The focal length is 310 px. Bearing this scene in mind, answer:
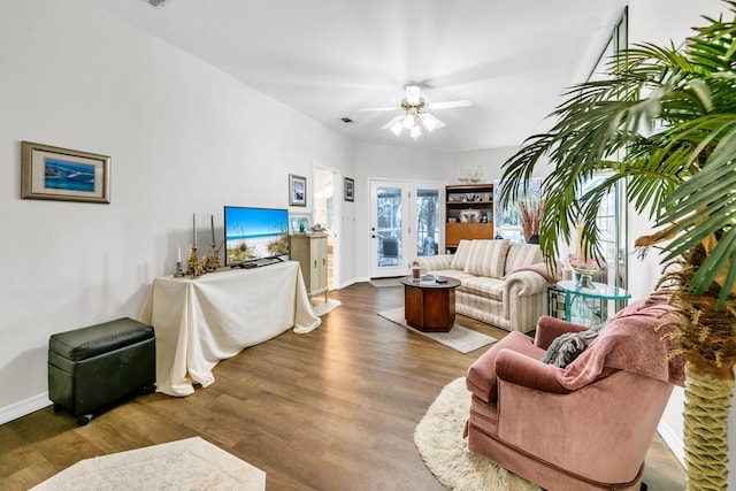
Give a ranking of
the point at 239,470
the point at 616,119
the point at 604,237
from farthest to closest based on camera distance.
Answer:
the point at 604,237, the point at 239,470, the point at 616,119

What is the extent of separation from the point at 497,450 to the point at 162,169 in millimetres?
3261

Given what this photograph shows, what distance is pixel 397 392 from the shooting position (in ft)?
7.45

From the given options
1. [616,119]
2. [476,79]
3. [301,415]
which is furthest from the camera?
[476,79]

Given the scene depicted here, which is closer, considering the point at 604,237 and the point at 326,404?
the point at 326,404

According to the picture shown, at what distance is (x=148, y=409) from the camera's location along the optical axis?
208cm

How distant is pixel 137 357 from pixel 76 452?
0.59 metres

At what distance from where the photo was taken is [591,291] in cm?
226

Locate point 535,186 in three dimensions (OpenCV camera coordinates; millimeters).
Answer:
(3404, -1193, 6371)

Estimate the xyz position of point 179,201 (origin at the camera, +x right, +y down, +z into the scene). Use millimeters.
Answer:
(-1787, -415, 2977)

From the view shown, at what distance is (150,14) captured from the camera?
95.3 inches

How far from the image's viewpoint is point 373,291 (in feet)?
18.1

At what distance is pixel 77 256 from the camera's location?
2.25 m

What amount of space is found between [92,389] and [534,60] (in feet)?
14.6

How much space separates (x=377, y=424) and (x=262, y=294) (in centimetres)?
183

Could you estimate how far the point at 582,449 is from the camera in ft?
4.19

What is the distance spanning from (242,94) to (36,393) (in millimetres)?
3230

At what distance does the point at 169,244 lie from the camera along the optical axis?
114 inches

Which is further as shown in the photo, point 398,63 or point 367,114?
point 367,114

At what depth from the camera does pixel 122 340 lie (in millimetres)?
2098

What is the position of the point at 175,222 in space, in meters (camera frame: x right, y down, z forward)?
(-1.81, -0.22, 2.94)

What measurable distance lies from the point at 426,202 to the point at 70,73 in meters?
5.85
